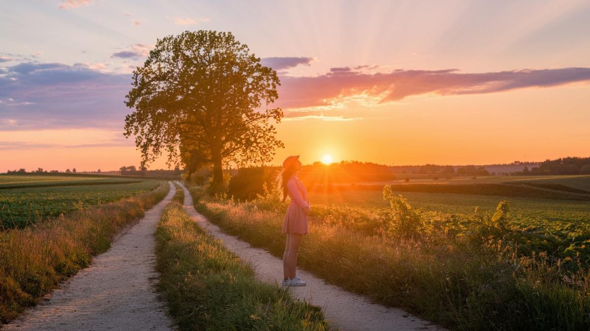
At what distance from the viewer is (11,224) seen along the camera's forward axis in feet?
69.8

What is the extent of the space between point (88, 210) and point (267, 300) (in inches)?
638

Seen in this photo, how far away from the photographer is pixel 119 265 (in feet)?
37.2

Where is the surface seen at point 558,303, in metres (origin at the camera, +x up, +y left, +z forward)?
(-1.76, -3.35, 5.39)

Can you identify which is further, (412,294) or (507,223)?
(507,223)

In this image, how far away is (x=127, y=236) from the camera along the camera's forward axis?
17234 millimetres

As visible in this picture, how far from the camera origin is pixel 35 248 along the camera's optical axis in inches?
379

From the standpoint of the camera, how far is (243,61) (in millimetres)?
31516

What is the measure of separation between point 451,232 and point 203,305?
25.0ft

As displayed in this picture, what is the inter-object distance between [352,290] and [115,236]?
12.3 meters

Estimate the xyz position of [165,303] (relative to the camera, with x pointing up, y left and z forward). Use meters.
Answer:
(-2.46, 2.31, 7.56)

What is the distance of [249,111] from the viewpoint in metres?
31.7

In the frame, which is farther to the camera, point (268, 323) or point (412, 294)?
point (412, 294)

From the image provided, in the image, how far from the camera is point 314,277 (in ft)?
31.3

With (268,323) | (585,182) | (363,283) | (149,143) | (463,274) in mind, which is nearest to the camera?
(268,323)

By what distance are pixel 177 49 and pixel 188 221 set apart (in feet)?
57.0

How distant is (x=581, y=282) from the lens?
227 inches

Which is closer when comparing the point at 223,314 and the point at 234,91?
the point at 223,314

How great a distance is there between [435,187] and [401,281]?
46.9m

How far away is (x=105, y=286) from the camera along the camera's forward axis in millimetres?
9094

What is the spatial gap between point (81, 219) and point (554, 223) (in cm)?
1824

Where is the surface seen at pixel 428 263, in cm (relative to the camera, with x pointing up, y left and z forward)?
(-178, -244, 773)

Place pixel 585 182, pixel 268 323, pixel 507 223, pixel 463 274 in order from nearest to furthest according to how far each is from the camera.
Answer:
1. pixel 268 323
2. pixel 463 274
3. pixel 507 223
4. pixel 585 182
